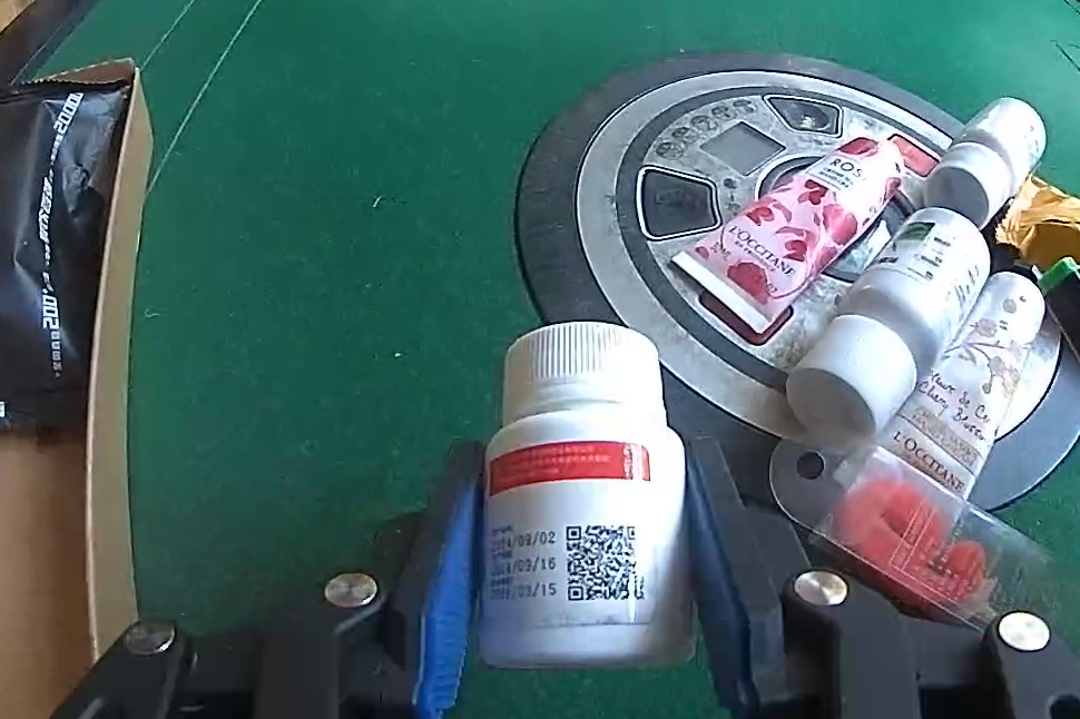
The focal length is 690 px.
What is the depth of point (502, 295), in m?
0.202
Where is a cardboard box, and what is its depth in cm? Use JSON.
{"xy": [119, 245], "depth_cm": 17.1}
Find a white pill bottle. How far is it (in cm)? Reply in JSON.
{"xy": [581, 510], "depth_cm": 9.3}
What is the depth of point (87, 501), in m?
0.109
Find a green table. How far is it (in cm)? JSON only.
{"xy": [388, 110], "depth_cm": 25.7}
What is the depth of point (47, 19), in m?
0.314
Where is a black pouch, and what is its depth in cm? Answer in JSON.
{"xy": [30, 256], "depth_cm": 14.7}
